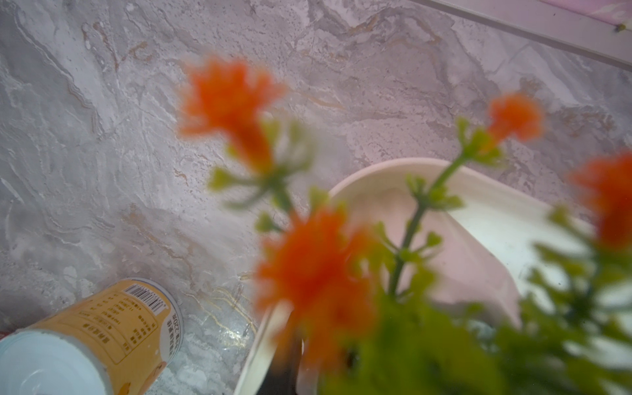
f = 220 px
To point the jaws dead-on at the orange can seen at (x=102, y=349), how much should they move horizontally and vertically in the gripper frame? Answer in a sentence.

Correction is 0.113 m left and 0.035 m down.

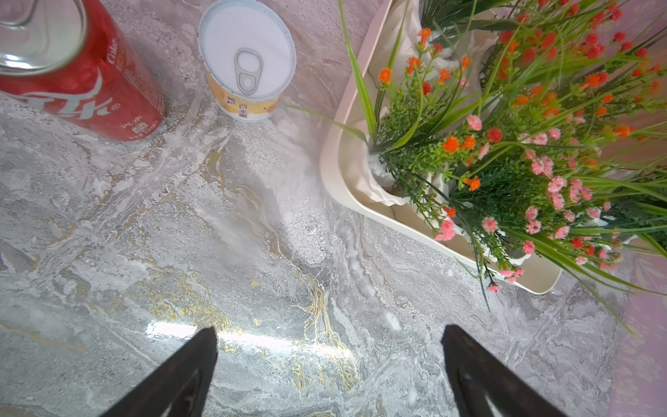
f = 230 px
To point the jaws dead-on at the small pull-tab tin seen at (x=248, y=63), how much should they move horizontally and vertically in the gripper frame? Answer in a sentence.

Correction is 0.066 m left and 0.098 m up.

